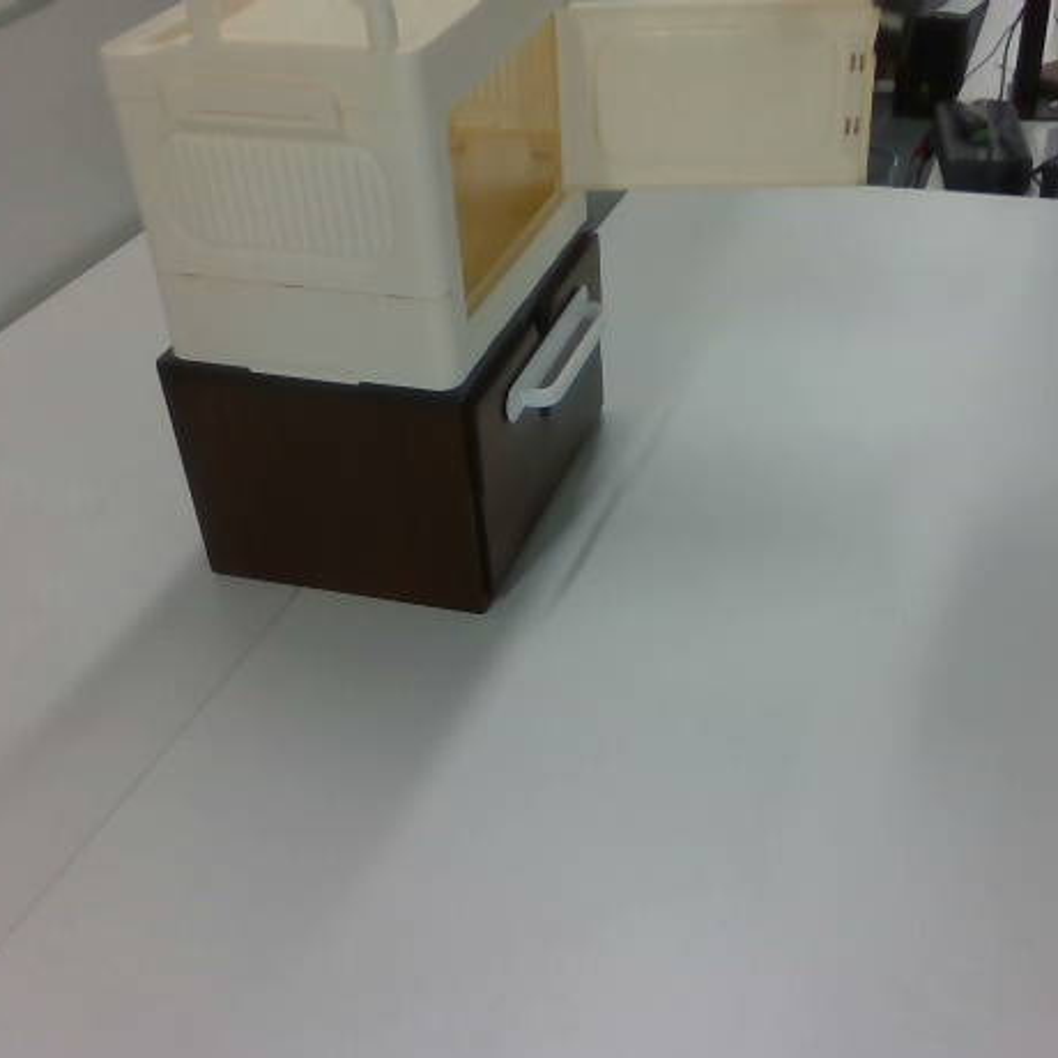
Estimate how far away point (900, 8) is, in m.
1.010
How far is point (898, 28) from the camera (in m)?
1.040
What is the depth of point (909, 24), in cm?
104.3
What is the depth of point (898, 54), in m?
1.058
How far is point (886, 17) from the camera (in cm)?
103.9
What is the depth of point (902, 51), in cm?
105.8
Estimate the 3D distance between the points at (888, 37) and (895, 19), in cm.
1.5
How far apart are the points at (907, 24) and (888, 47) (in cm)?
2.1
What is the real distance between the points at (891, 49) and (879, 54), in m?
0.015
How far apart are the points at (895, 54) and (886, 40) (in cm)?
1.5
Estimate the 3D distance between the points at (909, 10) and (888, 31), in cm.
3.0
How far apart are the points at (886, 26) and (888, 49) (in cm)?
1.7
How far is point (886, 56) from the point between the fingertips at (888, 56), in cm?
0.7
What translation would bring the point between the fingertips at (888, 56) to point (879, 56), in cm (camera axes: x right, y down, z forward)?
-0.8, 0.1, -0.4
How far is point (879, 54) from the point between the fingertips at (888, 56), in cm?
0.9
